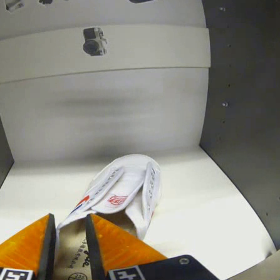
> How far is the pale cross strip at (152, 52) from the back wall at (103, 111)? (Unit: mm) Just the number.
121
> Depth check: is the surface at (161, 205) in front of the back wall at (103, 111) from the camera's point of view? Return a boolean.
True
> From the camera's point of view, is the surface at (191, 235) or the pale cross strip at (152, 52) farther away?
pale cross strip at (152, 52)
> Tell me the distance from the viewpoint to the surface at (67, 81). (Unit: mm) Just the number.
254
